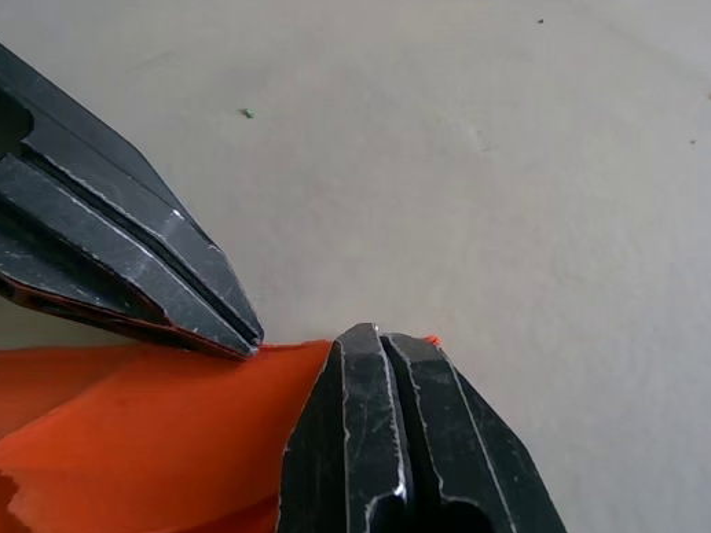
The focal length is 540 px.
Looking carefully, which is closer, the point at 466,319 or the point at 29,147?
the point at 29,147

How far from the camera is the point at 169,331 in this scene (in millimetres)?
94

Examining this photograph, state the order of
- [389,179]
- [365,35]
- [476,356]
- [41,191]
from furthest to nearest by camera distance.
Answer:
[365,35]
[389,179]
[476,356]
[41,191]

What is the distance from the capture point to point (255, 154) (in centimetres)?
13.5

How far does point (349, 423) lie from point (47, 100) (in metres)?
0.075

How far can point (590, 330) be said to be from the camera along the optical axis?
0.369 feet

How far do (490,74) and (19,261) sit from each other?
12.8cm

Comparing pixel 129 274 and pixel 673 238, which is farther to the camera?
pixel 673 238

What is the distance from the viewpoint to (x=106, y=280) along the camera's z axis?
0.088 meters

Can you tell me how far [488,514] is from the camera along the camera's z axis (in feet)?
0.186

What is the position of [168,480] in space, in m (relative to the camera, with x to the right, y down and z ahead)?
(-0.032, 0.037, 0.091)

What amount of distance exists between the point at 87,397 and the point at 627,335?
10.8 cm

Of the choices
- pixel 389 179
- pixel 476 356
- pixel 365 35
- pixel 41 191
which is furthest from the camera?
pixel 365 35

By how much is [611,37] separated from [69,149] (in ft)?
0.500

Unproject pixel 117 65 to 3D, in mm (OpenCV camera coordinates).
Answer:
(-67, -56, 150)

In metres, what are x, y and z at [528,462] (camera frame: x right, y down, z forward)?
(0.021, 0.024, 0.066)

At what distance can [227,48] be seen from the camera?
6.13 inches

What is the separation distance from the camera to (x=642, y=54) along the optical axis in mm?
159

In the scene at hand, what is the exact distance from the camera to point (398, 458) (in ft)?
0.202

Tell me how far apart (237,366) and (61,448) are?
0.111 feet

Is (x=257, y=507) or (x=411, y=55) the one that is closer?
(x=257, y=507)

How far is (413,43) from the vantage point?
6.34 inches

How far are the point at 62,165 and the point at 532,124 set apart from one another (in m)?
0.114
